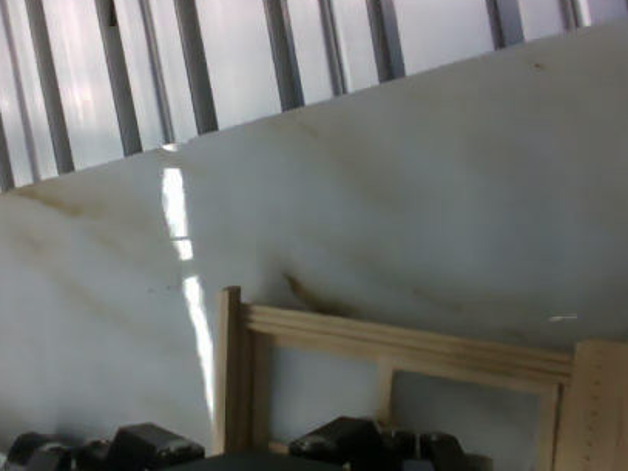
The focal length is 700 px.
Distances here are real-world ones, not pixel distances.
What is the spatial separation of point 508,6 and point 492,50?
0.014m

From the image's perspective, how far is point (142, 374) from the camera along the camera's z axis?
1.012 feet

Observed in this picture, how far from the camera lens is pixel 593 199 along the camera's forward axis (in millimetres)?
227

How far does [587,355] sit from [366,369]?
0.254 ft

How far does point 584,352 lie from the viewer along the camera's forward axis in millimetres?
217

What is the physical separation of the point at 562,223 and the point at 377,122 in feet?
0.233

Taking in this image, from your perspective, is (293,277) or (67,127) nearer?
(293,277)

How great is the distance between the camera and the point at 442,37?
0.243m

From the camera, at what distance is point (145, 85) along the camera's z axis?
0.295m

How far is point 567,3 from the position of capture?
227mm

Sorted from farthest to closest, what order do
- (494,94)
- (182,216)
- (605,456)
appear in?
(182,216) → (494,94) → (605,456)

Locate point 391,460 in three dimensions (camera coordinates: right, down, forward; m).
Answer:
(0.017, 0.049, 0.153)

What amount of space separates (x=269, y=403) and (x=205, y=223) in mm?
78

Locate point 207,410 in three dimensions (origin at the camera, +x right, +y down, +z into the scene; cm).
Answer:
(-4.5, 7.5, 29.5)

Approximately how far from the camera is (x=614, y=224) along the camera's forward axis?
0.225 meters

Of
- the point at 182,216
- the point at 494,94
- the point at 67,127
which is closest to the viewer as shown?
the point at 494,94

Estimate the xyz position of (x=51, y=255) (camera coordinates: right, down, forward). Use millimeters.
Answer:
(-125, 10, 324)

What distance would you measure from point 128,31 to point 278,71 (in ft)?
0.248

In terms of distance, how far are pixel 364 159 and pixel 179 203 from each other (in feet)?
0.277

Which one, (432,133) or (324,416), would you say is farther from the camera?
(324,416)

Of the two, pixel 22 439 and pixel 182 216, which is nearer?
pixel 182 216

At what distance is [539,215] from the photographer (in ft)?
0.766

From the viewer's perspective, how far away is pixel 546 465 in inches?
9.40
